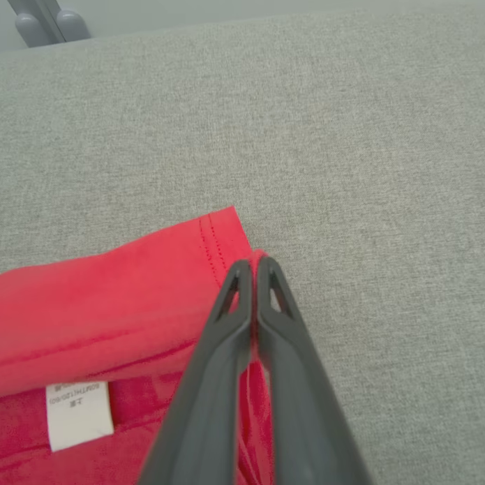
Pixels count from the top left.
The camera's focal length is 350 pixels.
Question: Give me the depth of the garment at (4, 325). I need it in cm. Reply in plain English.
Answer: The z-distance from the camera to the garment at (4, 325) is 16.0 centimeters.

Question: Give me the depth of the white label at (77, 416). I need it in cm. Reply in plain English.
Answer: The z-distance from the camera to the white label at (77, 416) is 14.7 centimeters.

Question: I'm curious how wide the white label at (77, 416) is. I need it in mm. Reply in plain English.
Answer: The width across the white label at (77, 416) works out to 28 millimeters.

